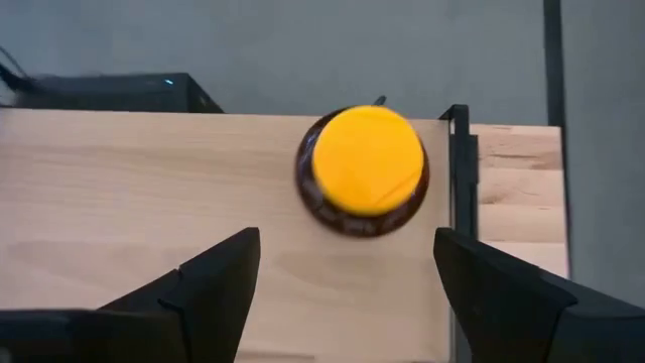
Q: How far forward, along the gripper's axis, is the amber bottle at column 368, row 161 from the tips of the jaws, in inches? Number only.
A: 1.4
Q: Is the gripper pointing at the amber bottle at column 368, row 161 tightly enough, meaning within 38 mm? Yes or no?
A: Yes.
